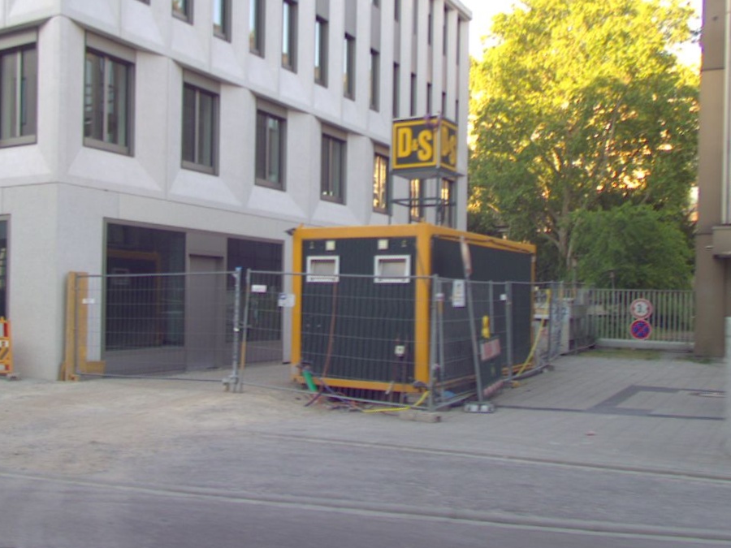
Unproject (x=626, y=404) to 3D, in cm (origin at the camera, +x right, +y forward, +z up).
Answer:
(421, 1367, -208)

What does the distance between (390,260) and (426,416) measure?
9.38 feet

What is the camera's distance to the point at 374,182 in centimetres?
2670

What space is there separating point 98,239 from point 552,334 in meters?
10.3

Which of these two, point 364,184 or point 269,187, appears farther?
point 364,184

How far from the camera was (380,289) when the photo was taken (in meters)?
13.1

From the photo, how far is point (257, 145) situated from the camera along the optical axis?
2040 cm

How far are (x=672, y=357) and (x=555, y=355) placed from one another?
395 centimetres

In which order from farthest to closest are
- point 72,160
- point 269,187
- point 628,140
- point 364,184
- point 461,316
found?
point 628,140 > point 364,184 > point 269,187 > point 72,160 > point 461,316

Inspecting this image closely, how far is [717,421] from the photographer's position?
452 inches

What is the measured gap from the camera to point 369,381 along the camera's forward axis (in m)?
13.0

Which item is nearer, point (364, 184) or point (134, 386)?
point (134, 386)

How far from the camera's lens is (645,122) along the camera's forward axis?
55408 millimetres

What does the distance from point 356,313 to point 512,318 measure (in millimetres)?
3826

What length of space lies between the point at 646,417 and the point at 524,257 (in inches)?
225

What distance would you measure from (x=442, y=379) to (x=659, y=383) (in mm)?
6181

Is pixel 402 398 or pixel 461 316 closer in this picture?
pixel 461 316

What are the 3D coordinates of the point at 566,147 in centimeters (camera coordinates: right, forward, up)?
(1436, 6080, 890)

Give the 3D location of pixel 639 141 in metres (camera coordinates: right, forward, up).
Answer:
(17.89, 55.84, 8.44)

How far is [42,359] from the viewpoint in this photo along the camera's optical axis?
1433 cm

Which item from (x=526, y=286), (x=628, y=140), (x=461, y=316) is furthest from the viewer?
(x=628, y=140)

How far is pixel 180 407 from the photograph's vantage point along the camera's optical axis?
11475 mm

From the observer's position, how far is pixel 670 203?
172 feet
